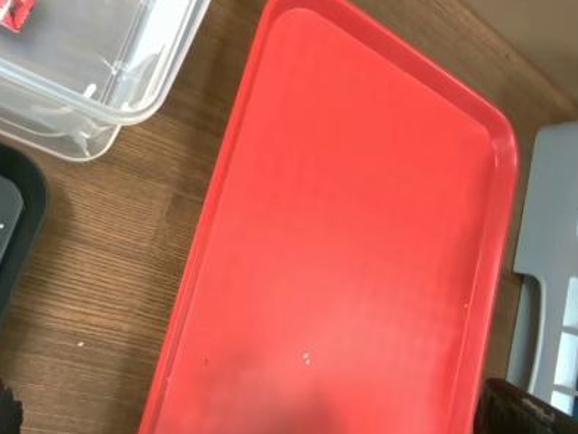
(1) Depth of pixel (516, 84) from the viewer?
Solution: Roughly 51.8 cm
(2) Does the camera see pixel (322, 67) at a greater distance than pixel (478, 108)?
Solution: No
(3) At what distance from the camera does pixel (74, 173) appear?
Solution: Roughly 27.7 cm
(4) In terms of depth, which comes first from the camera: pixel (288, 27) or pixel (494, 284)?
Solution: Pixel (288, 27)
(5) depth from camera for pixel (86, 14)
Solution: Roughly 28.4 cm
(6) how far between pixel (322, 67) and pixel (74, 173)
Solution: Roughly 20.6 cm
